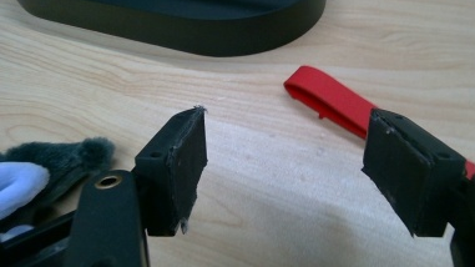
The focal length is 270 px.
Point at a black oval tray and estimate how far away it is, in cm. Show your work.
Pixel: (212, 11)
Edge pixels: (29, 11), (322, 11)
Span in pixels = 322 - 29 = 293 px
True span ≈ 23.9 cm
Distance = focal length × true span / span in pixels = 270 × 23.9 / 293 = 22.0 cm
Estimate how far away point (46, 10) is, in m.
0.213
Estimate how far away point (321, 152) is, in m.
0.140
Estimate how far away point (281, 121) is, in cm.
15.3
